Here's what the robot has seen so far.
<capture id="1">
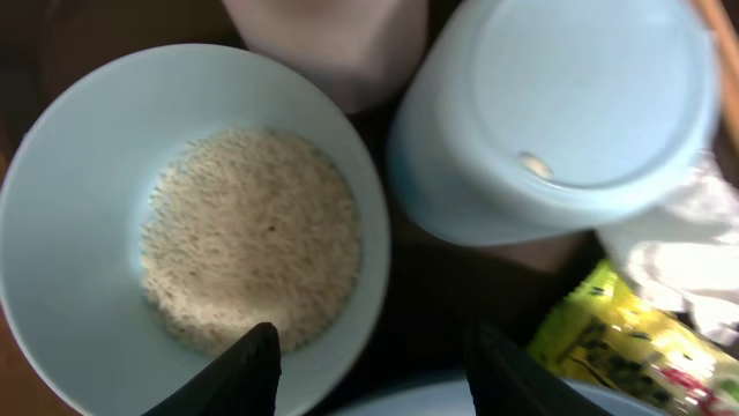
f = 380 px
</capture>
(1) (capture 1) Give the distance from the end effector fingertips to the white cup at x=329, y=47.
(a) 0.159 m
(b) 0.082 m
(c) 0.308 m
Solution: (b) 0.082 m
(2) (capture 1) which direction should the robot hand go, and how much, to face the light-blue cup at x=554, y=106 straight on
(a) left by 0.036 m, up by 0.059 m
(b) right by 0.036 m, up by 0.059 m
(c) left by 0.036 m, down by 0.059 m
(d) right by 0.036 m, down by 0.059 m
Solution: (b) right by 0.036 m, up by 0.059 m
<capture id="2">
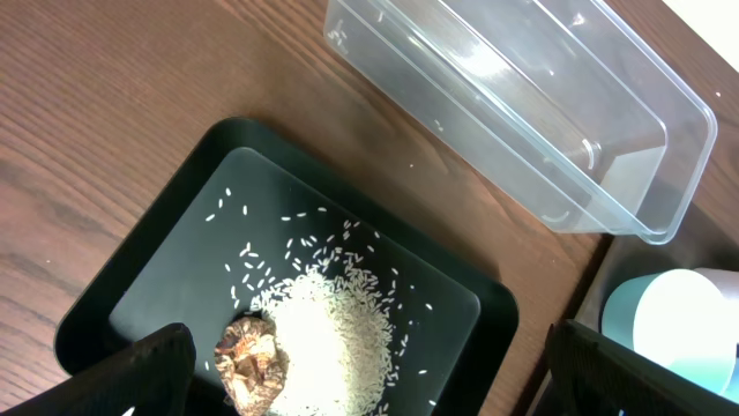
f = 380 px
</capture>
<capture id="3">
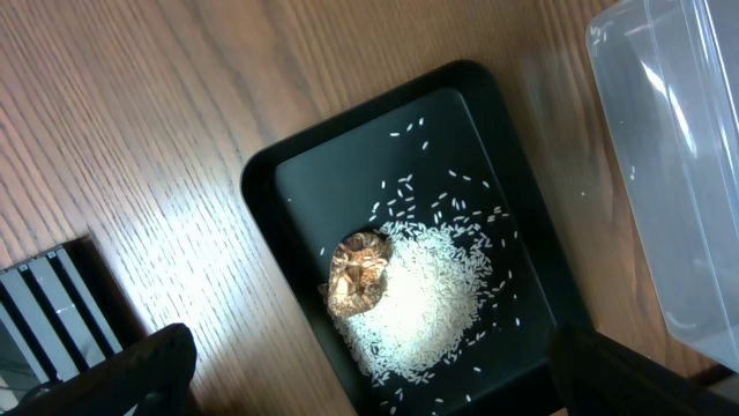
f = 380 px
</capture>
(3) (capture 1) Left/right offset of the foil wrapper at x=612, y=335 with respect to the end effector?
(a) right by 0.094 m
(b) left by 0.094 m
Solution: (a) right by 0.094 m
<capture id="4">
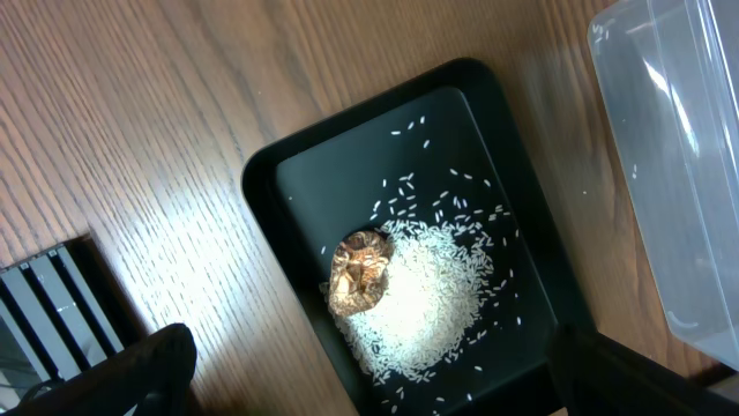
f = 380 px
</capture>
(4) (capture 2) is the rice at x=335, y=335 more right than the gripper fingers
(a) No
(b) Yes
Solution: (a) No
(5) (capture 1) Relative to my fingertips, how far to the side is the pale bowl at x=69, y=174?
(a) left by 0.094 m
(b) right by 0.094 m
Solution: (a) left by 0.094 m
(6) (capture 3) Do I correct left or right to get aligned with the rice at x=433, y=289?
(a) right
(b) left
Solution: (a) right
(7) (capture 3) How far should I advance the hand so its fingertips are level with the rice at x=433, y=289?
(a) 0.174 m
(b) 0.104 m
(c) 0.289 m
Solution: (a) 0.174 m
